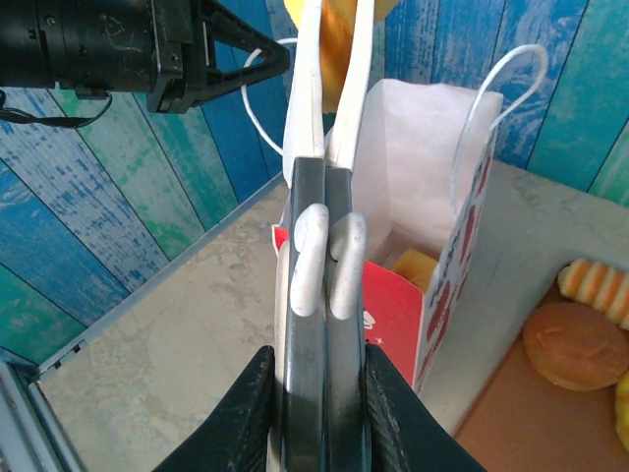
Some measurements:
[INFO] the surface at (x=473, y=271) / the surface at (x=172, y=51) distance: 446 millimetres
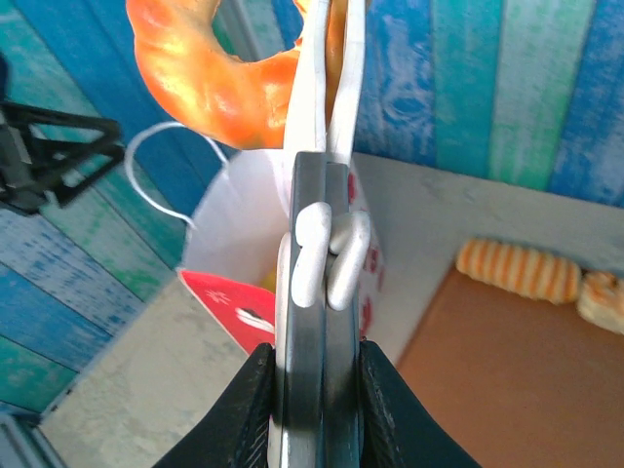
[INFO] the surface at (x=447, y=347) / the surface at (x=43, y=286) distance: 602 millimetres
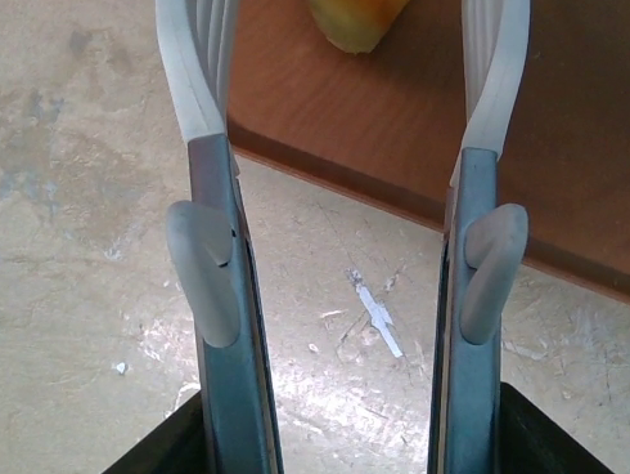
[INFO] the surface at (x=311, y=81) / the surface at (x=116, y=317) distance: 124 millimetres
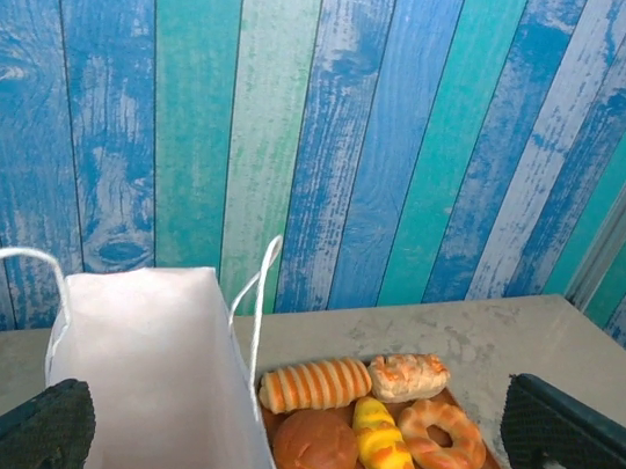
[INFO] the surface at (x=523, y=58) / the surface at (x=414, y=350) distance: 460 millimetres
